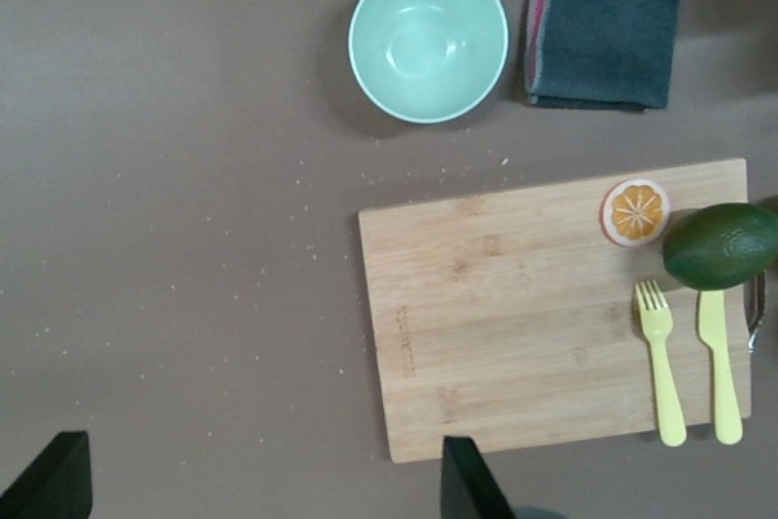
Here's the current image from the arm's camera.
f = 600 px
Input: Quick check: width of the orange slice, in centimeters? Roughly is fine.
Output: Probably around 6 cm.
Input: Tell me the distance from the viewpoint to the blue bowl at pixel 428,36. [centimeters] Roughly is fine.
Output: Estimated at 48 cm.
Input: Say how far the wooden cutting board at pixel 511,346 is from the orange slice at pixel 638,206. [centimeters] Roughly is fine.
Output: Estimated: 16 cm.
